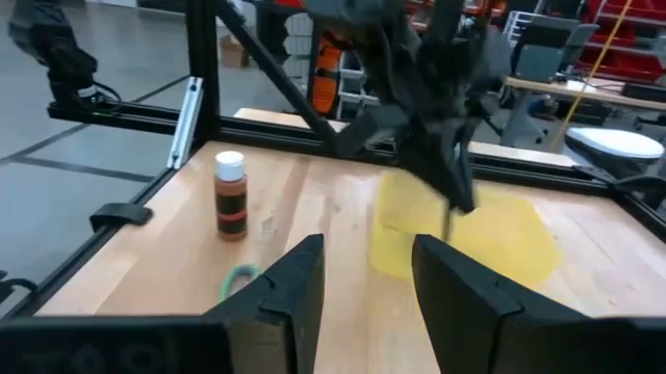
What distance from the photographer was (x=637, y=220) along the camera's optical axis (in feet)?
1.75

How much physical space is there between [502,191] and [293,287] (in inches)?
22.39

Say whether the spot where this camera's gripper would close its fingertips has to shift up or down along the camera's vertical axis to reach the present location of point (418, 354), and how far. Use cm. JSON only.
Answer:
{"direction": "down", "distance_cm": 12.3}

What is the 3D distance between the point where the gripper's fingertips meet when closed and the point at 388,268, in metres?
0.27

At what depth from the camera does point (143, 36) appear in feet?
14.55

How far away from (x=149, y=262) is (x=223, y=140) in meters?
0.30

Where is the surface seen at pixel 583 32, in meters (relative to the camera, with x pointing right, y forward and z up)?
(1.628, 2.174, 1.021)

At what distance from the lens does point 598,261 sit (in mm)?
430

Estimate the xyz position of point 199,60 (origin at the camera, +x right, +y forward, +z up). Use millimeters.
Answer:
(-205, 511, 196)

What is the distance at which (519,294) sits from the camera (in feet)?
0.22

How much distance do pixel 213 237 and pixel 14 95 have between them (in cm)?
334.3

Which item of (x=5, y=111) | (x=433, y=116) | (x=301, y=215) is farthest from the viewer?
(x=5, y=111)

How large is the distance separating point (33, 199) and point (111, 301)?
179.4 cm

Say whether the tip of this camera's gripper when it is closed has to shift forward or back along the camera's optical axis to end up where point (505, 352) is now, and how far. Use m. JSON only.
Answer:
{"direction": "back", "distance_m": 0.052}

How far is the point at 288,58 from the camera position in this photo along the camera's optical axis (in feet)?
8.59

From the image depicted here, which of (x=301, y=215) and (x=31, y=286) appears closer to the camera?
(x=31, y=286)

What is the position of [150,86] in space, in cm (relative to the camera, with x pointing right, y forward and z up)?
(-162.0, 295.1, 90.3)

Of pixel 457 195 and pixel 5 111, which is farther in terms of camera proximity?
pixel 5 111

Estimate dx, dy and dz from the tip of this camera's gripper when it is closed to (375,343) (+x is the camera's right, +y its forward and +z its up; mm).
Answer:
(25, 181, -115)

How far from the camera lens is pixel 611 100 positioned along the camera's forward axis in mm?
1925

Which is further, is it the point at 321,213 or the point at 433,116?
the point at 321,213

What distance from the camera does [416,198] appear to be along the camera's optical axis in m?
0.48

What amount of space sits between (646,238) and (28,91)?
3.75 meters

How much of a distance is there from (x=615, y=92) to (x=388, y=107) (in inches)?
94.12

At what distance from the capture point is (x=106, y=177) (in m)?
1.83

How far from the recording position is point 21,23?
490 mm

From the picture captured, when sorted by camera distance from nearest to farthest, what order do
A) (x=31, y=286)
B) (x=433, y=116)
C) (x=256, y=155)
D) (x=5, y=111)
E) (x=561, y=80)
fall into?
(x=433, y=116) < (x=31, y=286) < (x=256, y=155) < (x=561, y=80) < (x=5, y=111)
